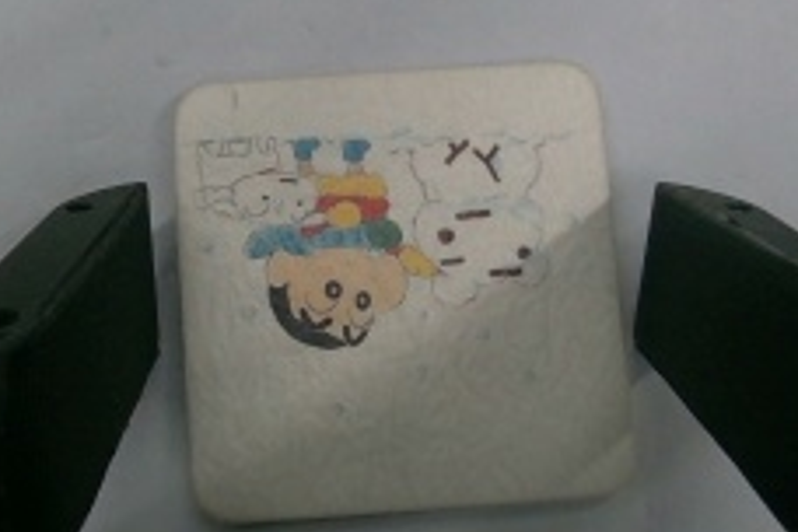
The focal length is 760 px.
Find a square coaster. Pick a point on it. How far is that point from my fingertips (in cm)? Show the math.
Where the fingertips would meet: pixel (415, 278), depth ≈ 11.4 cm
Square coaster: pixel (407, 369), depth ≈ 10.1 cm
Forward = object depth − fingertip depth = 10.1 − 11.4 = -1.3 cm
Right of the fingertips ≈ -0.2 cm
Down from the fingertips ≈ 1.1 cm
Total distance = √(forward² + right² + down²) = √((-1.3)² + (-0.2)² + 1.1²) = 1.7 cm
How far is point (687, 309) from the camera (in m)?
0.082
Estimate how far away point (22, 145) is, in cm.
10.8
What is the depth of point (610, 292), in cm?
10.1
